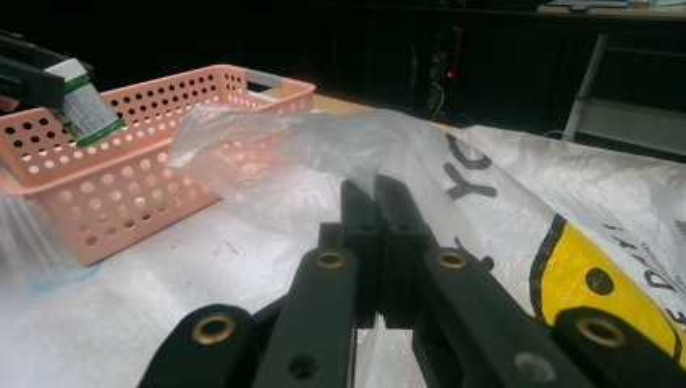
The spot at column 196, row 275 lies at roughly 278 mm from the camera.
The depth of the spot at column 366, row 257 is 83 mm.
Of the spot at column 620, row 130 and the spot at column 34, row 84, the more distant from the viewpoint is the spot at column 620, row 130.
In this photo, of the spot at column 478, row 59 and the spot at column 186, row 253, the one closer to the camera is the spot at column 186, row 253.
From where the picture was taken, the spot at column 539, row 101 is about 1523 mm away.
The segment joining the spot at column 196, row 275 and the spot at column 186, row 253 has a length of 32 mm.
